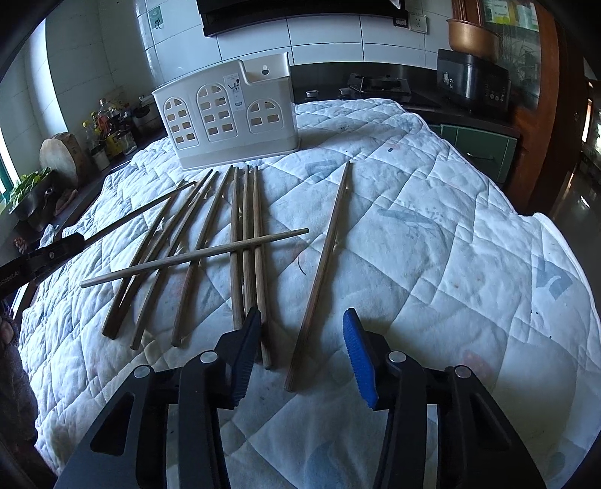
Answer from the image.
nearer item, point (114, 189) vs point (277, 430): Point (277, 430)
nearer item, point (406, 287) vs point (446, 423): Point (446, 423)
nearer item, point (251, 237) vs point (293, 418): Point (293, 418)
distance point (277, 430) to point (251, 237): 144 mm
